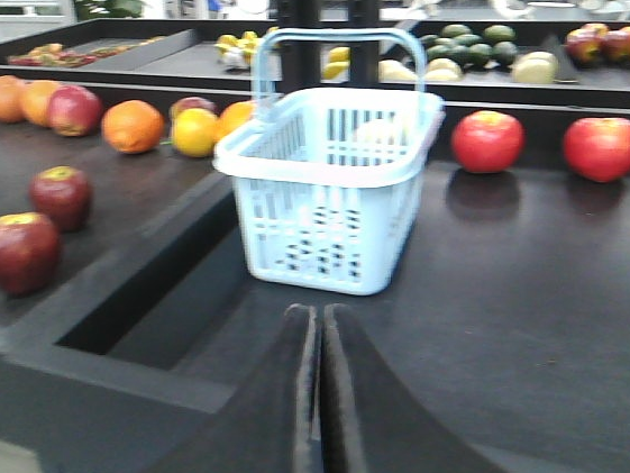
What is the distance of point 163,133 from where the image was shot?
1.088m

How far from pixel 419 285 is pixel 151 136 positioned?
59.9 centimetres

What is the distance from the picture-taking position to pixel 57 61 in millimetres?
1651

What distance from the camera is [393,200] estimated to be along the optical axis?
0.531 meters

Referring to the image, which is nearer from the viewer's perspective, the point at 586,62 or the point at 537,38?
the point at 586,62

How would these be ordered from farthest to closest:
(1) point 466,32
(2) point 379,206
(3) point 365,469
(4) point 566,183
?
(1) point 466,32 → (4) point 566,183 → (2) point 379,206 → (3) point 365,469

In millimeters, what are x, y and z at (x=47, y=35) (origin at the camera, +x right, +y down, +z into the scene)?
(-897, -676, 1856)

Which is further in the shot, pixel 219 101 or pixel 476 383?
pixel 219 101

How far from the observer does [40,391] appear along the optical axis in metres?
0.420

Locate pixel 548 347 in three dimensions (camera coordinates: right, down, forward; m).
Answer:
(0.208, 0.099, 0.503)

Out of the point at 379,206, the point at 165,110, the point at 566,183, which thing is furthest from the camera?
the point at 165,110

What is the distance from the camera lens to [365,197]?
20.02 inches

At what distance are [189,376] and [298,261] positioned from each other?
0.158m

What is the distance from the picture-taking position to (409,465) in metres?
0.065

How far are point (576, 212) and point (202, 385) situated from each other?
55.6 cm

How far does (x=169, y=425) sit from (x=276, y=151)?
37.2cm

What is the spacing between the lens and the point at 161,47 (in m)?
1.737

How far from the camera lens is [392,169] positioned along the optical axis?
48.5 cm

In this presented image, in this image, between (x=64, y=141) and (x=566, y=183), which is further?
(x=64, y=141)

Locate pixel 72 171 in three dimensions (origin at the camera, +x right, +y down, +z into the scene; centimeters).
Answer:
(-31.6, -8.5, 72.6)

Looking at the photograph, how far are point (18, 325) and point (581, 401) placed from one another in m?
0.451

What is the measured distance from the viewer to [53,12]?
2.096m

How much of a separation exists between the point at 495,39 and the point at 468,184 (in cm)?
92.2
